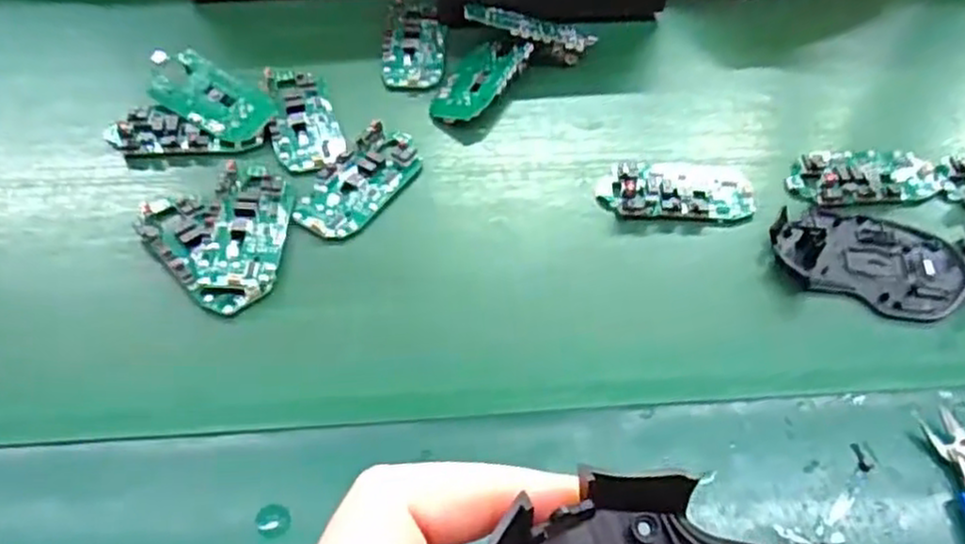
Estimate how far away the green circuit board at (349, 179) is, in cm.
46.1
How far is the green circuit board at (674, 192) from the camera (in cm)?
47.2
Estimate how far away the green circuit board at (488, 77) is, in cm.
52.3
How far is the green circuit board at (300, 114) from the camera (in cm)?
49.2
